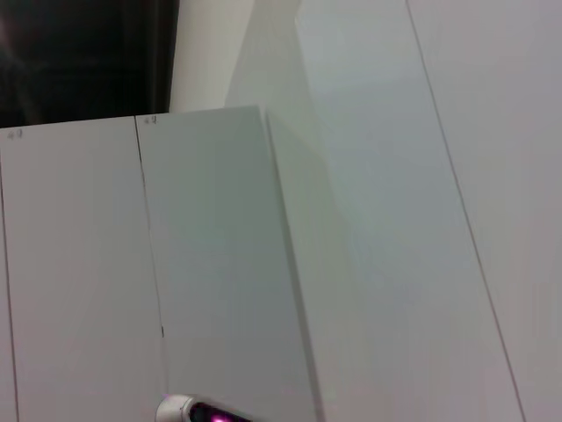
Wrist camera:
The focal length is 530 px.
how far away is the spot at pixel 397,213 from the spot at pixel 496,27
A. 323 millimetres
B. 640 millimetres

A

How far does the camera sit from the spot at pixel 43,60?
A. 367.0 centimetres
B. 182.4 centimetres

A

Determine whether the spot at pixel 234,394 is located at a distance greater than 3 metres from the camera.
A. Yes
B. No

B

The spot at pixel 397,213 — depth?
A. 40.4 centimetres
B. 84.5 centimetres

B

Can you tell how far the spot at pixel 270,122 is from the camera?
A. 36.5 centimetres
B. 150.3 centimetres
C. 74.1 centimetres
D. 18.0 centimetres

B

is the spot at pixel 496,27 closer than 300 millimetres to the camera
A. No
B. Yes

A

